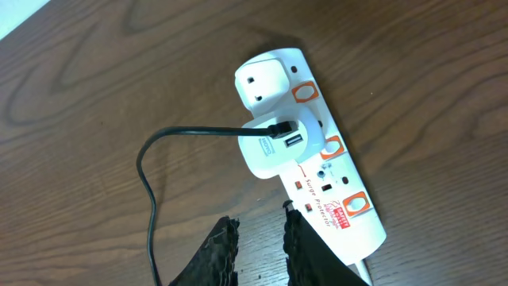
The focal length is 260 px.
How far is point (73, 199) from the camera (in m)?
0.347
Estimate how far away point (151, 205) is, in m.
0.312
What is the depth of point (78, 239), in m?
0.349
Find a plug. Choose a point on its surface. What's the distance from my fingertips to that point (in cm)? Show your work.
Where the fingertips would meet: pixel (251, 236), depth ≈ 9.5 cm
Plug: pixel (274, 153), depth ≈ 20.7 cm
Forward = object depth - fingertip depth = 20.7 - 9.5 = 11.2 cm
Right of the fingertips ≈ 1.8 cm
Down from the fingertips ≈ -2.5 cm
Distance = sqrt(forward^2 + right^2 + down^2) = sqrt(11.2^2 + 1.8^2 + (-2.5)^2) = 11.6 cm
